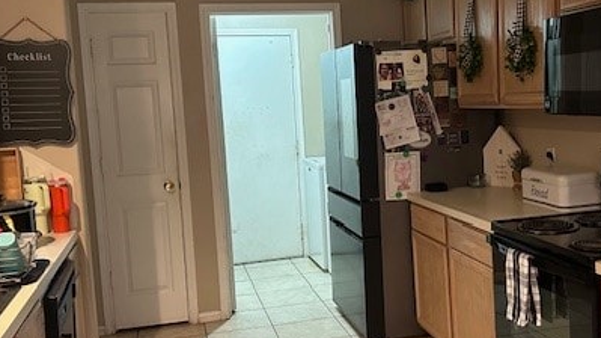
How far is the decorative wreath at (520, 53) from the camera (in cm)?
324.2
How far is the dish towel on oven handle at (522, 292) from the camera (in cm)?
268.8
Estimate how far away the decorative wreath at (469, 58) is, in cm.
374.0
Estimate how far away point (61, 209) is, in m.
3.230
